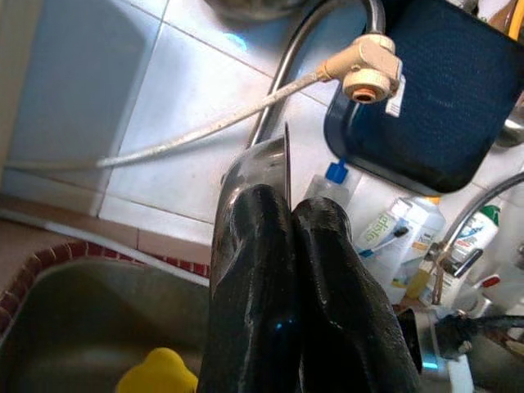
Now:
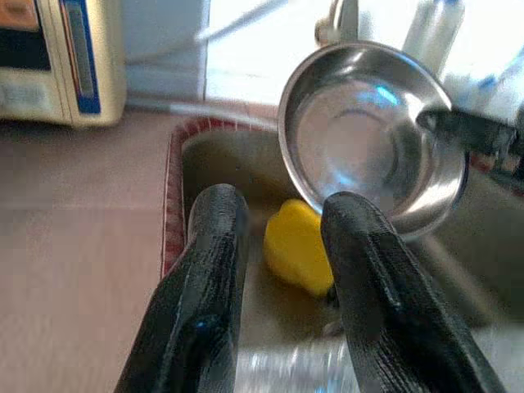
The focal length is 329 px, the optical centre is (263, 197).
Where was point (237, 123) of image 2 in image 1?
[119, 253]
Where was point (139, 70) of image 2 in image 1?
[28, 178]
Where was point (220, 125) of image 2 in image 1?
[99, 253]
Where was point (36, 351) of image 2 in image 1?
out of view
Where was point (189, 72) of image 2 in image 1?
[85, 190]
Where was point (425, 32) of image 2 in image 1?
hidden
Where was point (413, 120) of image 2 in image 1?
hidden
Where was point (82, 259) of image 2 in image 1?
out of view
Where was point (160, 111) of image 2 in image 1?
[31, 226]
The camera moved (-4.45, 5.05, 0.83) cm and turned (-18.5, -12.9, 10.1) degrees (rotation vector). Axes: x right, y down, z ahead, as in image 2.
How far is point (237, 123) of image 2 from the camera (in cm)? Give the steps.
In image 1: (119, 253)
Lens distortion: small
With the camera's turn undone = (119, 253) rotated by (18.5, 12.9, -10.1) degrees = (204, 162)
Disparity in y = 162 − 123 = 39 px
Pixels from centre = 162 − 197 = -35 px
Depth = (focal length × move down − pixels from centre × move ahead) / disparity = (329 × 5.05 − (-35) × 0.83) / 39 = (1661.45 − (-29.05)) / 39 = 1690.5 / 39 = 43.3 cm
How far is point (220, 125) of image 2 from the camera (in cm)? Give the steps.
In image 1: (99, 253)
Lens distortion: small
With the camera's turn undone = (99, 253) rotated by (18.5, 12.9, -10.1) degrees = (187, 165)
Disparity in y = 165 − 125 = 40 px
Pixels from centre = 165 − 197 = -32 px
Depth = (focal length × move down − pixels from centre × move ahead) / disparity = (329 × 5.05 − (-32) × 0.83) / 40 = (1661.45 − (-26.56)) / 40 = 1688.01 / 40 = 42.2 cm
